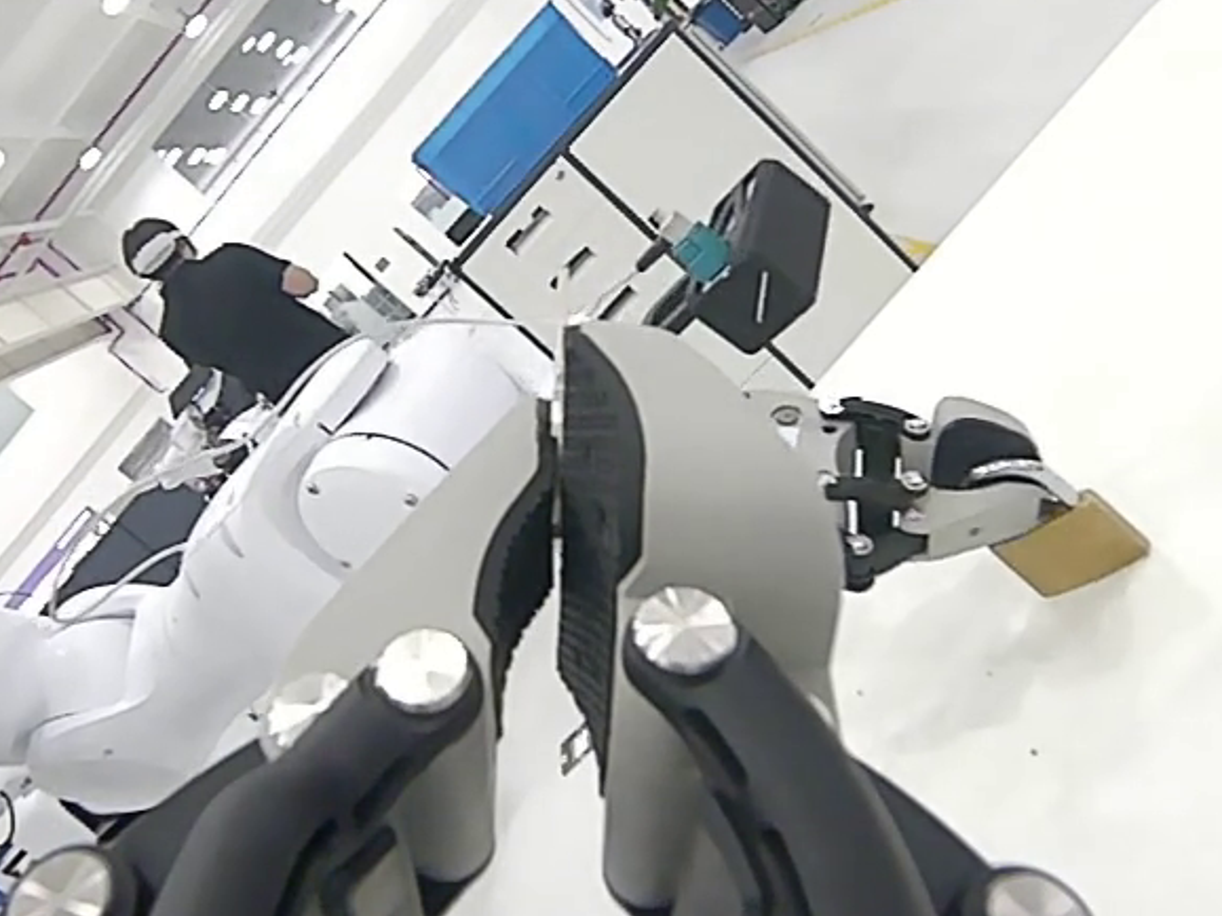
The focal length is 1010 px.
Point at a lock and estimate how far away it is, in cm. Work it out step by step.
Pixel: (1079, 549)
Edges: (1027, 583), (1125, 517)
Apparent size = √((1125 - 1027)² + (583 - 517)²) = 118 px
Actual size ≈ 4.3 cm
Distance from the camera = focal length × actual size / apparent size = 1010 × 4.3 / 118 = 36.8 cm
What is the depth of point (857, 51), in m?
4.687
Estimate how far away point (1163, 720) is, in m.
0.308
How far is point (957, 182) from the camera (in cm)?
276.2
